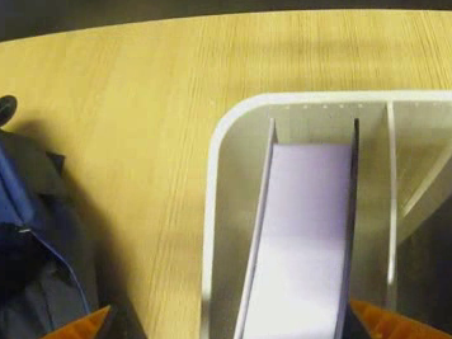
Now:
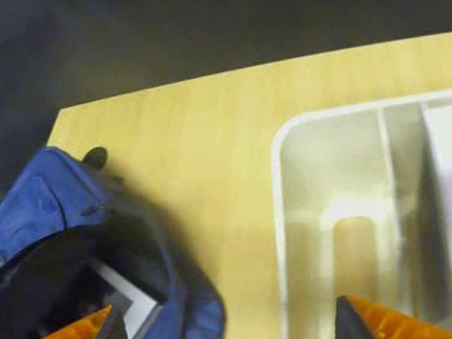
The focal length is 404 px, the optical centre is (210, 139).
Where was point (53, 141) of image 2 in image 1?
out of view
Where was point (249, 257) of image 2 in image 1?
[172, 261]
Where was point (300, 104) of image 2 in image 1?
[256, 71]
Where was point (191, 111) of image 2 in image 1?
[121, 64]
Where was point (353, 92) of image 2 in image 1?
[325, 63]
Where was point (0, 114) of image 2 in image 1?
out of view
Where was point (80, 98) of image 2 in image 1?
out of view
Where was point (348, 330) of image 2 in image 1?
on the gripper
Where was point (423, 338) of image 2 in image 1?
on the gripper
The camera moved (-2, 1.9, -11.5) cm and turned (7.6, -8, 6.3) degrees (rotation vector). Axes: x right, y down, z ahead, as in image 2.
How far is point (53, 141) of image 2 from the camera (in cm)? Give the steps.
In image 1: out of view, so can't triangulate
Estimated depth ~ 74.4 cm
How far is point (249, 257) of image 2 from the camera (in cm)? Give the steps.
In image 1: (172, 261)
Lens distortion: too large to triangulate
Estimated depth ~ 47.7 cm
